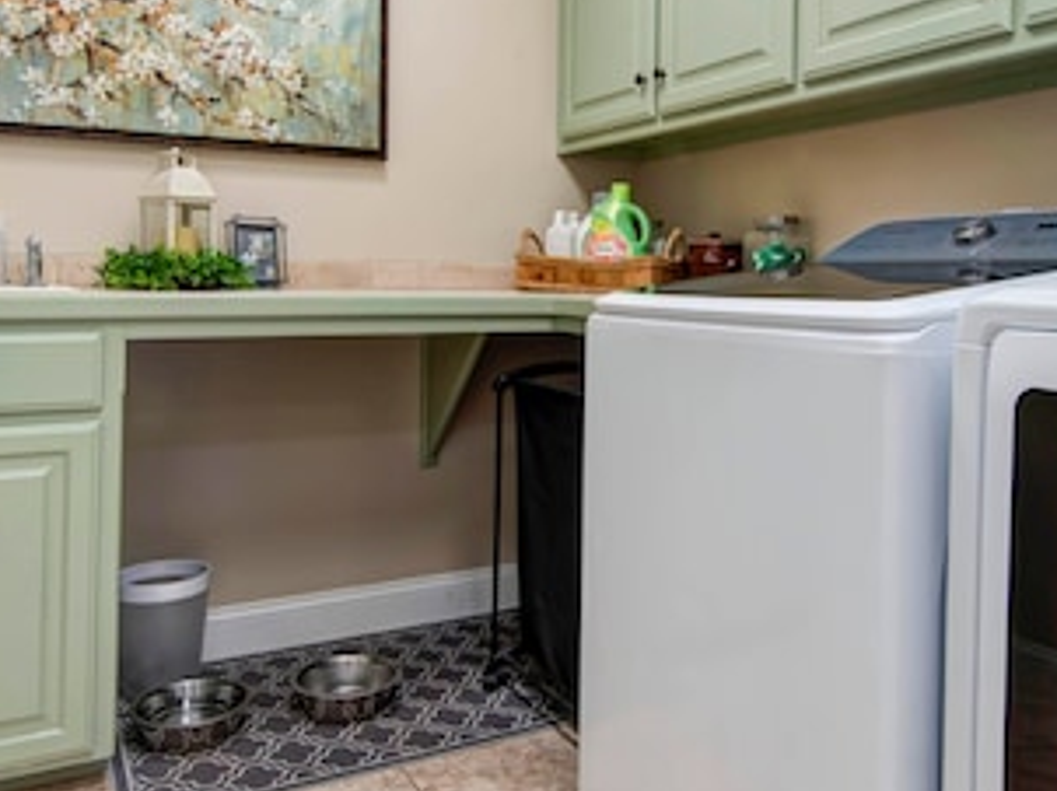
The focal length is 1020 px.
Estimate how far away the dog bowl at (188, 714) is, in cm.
210.9
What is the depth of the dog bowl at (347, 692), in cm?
226.0
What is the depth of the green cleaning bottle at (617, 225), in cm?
257.9
